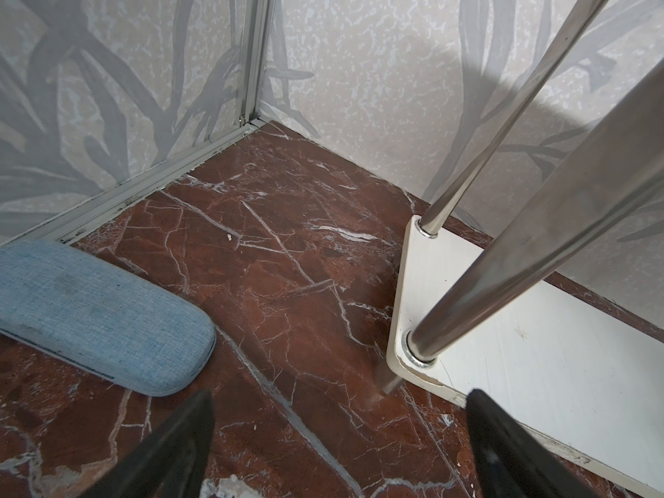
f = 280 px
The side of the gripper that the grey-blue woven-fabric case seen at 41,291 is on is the left.
